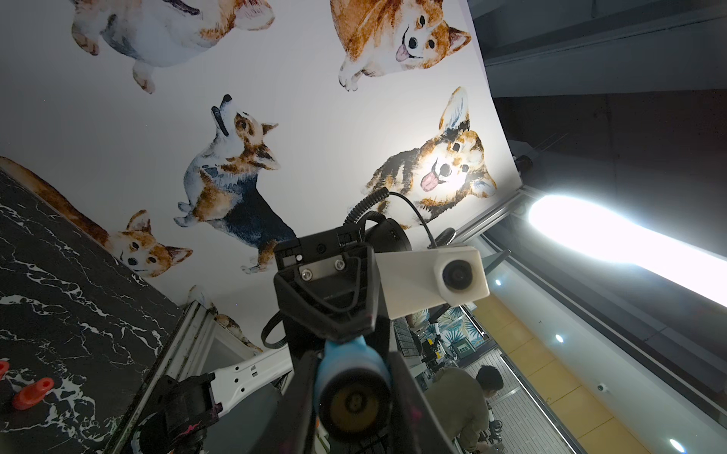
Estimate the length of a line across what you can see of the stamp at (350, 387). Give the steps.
Physical size ~ 2.2 cm
Edge pixels: (315, 386), (390, 390)
Size in pixels = sqrt((390 - 315)**2 + (390 - 386)**2) = 75 px
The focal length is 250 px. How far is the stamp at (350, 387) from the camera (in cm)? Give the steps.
Depth = focal length * physical size / size in pixels = 250 * 2.2 / 75 = 7.3 cm
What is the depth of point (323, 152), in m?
0.606
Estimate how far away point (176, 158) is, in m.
0.563
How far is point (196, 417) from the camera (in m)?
0.391
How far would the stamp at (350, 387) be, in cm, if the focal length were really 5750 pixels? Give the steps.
Depth = focal length * physical size / size in pixels = 5750 * 2.2 / 75 = 168.7 cm
